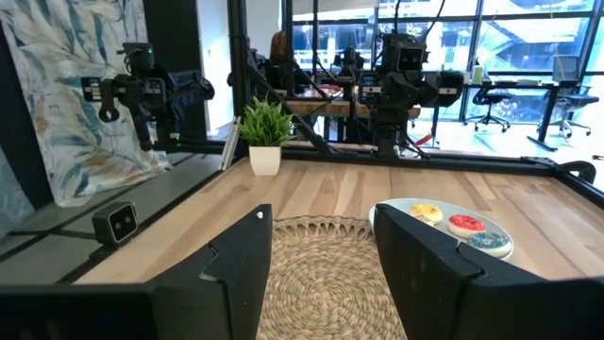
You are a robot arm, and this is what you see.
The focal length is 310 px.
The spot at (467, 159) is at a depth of 0.7 meters.
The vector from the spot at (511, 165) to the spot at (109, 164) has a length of 2.1 meters.
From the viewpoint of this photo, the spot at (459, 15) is 3.5 meters away.
